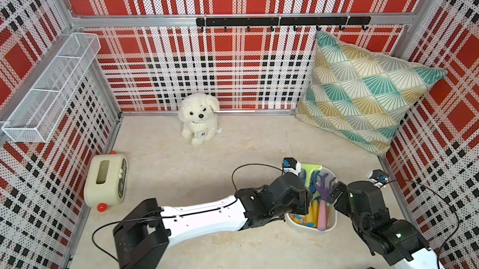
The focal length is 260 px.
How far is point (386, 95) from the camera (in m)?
0.886
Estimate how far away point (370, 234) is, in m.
0.544
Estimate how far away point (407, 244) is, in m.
0.503
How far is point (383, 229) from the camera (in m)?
0.537
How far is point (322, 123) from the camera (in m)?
1.104
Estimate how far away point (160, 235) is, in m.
0.438
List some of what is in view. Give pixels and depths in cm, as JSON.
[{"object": "teal yellow patterned pillow", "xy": [358, 93], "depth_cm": 92.4}, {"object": "white plush dog toy", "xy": [197, 113], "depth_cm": 99.5}]
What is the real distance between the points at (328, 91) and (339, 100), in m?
0.054
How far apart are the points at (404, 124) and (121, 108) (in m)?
1.231
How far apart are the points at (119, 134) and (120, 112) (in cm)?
16.6
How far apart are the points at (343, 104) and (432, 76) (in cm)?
27.3
